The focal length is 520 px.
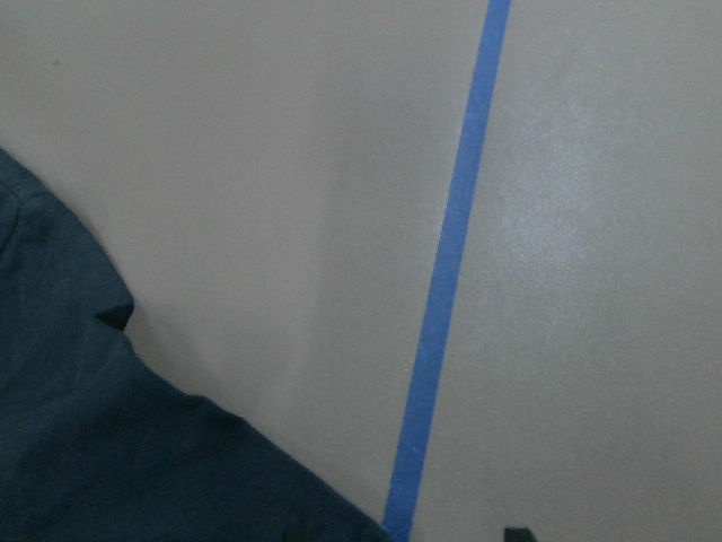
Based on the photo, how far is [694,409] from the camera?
178 mm

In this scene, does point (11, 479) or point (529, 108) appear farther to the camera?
point (529, 108)

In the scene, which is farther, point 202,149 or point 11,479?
point 202,149

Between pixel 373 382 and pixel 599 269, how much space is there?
96mm

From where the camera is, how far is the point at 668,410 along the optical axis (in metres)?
0.179

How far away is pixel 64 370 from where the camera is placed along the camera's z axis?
0.673 ft

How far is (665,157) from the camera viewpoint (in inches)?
8.39

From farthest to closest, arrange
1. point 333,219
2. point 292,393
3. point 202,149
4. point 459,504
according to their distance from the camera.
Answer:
1. point 202,149
2. point 333,219
3. point 292,393
4. point 459,504

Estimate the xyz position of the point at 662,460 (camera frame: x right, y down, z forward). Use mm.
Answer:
(100, 64, 174)

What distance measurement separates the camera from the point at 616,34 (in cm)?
23.7

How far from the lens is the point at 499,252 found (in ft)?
0.678

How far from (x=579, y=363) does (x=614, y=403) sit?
0.017 m

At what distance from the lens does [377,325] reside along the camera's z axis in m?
0.202

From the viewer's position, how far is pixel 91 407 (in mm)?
192

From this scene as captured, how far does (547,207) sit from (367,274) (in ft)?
0.256

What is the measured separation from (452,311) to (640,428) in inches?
2.94

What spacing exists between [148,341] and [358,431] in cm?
9.2

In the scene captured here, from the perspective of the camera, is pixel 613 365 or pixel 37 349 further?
pixel 37 349

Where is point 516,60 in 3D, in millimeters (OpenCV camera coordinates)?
(70, -96, 238)

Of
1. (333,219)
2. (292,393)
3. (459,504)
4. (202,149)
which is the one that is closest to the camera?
(459,504)

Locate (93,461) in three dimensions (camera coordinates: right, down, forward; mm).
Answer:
(-98, 70, 189)

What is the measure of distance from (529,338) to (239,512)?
0.120m

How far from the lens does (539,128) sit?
224 mm
